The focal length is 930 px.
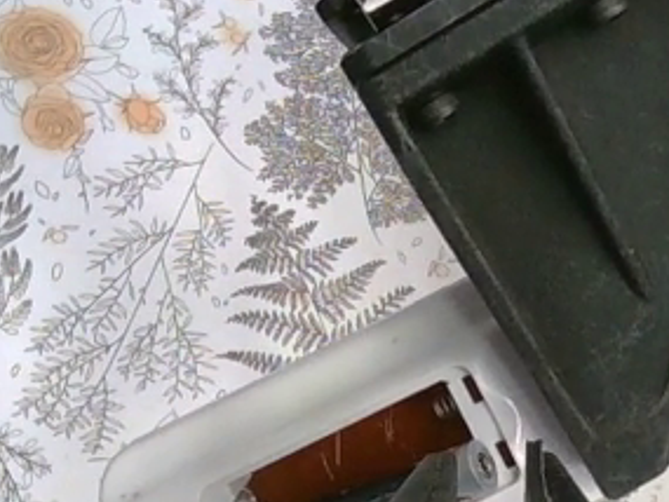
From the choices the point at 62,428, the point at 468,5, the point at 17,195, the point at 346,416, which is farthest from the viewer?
the point at 17,195

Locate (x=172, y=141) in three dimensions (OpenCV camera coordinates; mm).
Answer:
(-75, -51, 468)

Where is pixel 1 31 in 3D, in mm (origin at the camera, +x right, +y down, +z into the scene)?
(-151, -100, 471)

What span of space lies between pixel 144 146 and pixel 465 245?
0.34 metres

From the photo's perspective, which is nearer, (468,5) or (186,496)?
(468,5)

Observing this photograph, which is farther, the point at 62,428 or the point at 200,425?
the point at 62,428

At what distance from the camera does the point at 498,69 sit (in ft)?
0.46

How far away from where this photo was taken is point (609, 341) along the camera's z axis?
0.15m

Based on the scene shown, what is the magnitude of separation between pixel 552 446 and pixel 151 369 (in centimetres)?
28.8

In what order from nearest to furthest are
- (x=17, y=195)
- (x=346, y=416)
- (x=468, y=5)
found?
1. (x=468, y=5)
2. (x=346, y=416)
3. (x=17, y=195)

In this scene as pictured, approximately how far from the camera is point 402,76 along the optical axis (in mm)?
134

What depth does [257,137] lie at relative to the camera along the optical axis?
47.9cm

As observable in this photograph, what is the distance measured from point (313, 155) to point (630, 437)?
1.137ft

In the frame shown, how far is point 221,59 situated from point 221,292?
4.89 inches

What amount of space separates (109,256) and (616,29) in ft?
1.09

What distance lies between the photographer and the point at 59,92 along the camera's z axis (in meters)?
0.47

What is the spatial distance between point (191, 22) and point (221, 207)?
102mm

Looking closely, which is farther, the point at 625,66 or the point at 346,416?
the point at 346,416

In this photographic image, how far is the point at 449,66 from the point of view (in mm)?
133

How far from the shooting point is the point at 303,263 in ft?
1.50

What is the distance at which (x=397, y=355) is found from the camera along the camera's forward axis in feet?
0.55

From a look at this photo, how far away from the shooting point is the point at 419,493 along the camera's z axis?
0.12 meters

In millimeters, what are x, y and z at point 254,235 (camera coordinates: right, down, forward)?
(-37, -6, 458)
